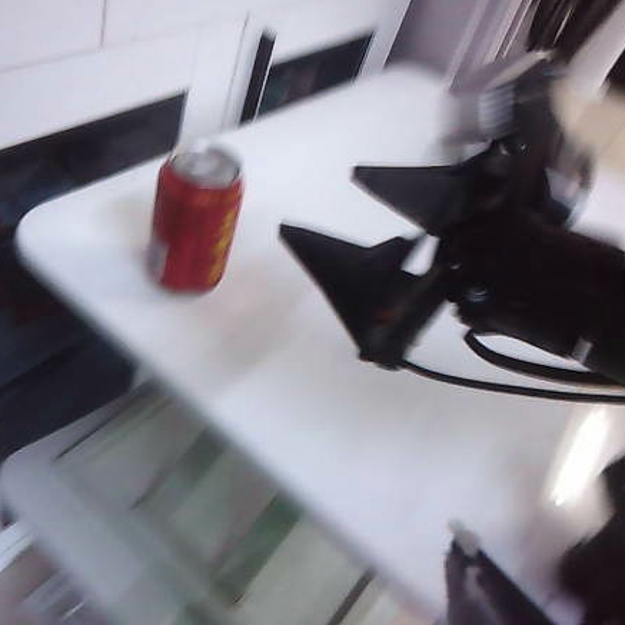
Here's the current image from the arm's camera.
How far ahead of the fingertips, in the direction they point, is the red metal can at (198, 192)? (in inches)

Roughly 14 inches ahead of the tips.

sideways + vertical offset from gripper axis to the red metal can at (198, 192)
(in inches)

The gripper should go 1 inch to the left and 3 inches down.

